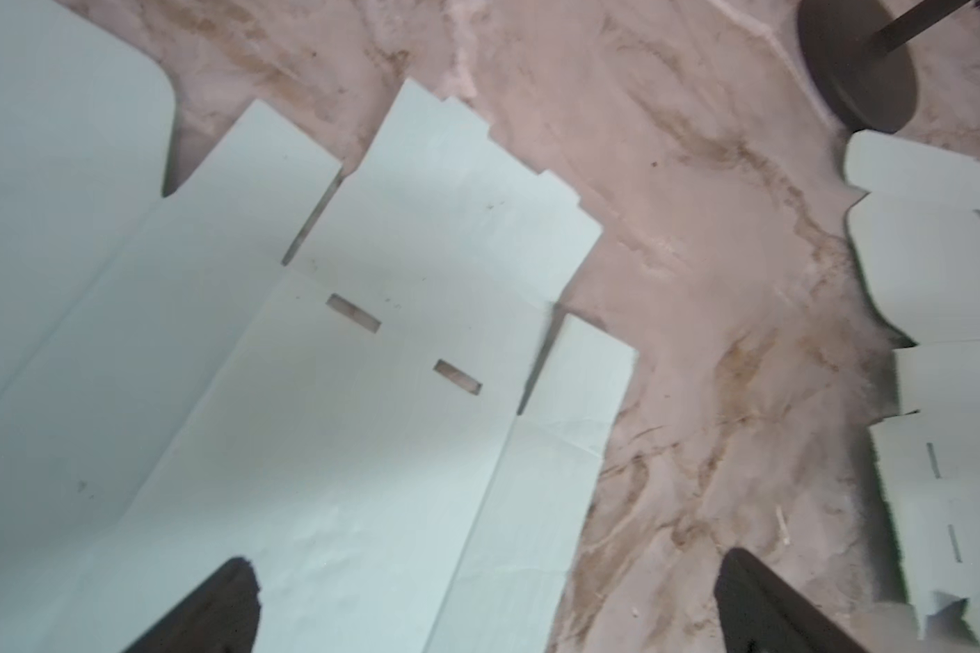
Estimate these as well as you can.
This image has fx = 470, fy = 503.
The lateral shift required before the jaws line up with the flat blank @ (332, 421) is fifty-one millimetres left.
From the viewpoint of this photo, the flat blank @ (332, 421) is one hundred sixty-two millimetres away.
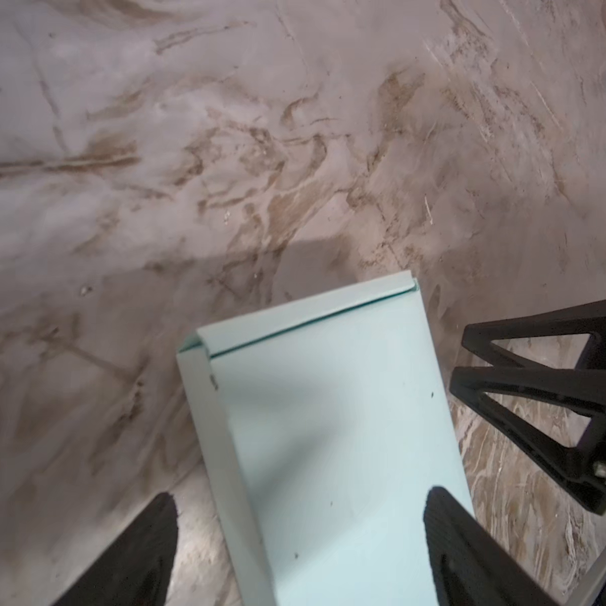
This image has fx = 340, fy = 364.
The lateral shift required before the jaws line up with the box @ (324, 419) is ten millimetres right.
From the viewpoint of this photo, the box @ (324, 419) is one hundred twenty-one millimetres away.
